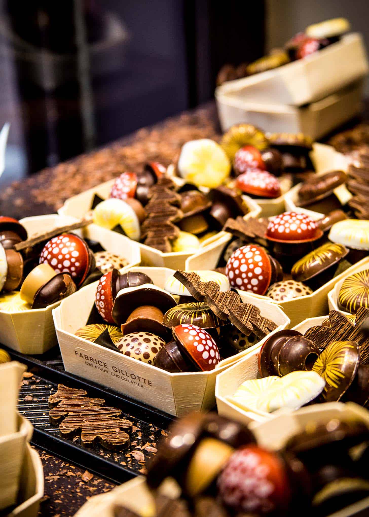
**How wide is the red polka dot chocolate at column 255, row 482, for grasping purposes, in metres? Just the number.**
0.031

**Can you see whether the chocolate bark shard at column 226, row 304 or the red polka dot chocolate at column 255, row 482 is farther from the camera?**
chocolate bark shard

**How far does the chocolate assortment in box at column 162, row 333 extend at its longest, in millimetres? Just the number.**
141

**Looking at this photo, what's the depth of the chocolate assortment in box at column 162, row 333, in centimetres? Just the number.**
49.6

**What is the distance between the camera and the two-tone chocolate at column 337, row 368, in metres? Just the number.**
0.426

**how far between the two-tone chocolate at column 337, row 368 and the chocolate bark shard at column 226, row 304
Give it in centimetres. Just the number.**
8.6

